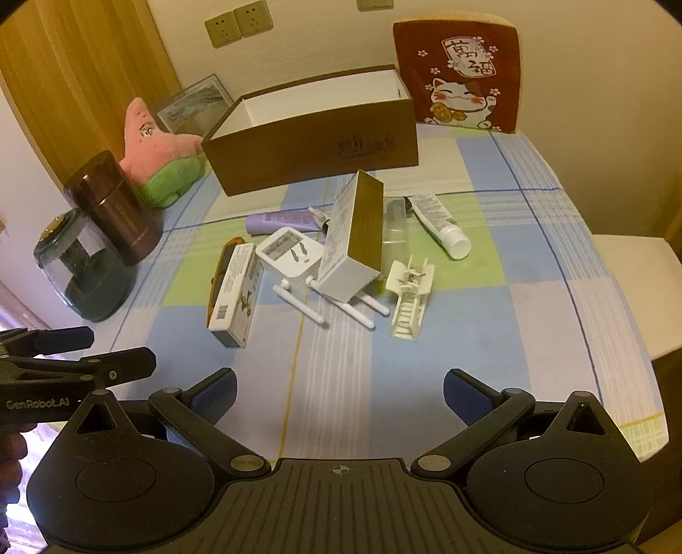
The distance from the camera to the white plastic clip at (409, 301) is 11.5 inches.
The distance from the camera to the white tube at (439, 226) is 14.0 inches.
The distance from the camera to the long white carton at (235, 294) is 13.0 inches.
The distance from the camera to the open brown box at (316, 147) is 17.9 inches.
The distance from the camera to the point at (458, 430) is 9.4 inches.
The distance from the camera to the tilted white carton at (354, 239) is 11.1 inches.
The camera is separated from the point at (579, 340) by 10.0 inches.
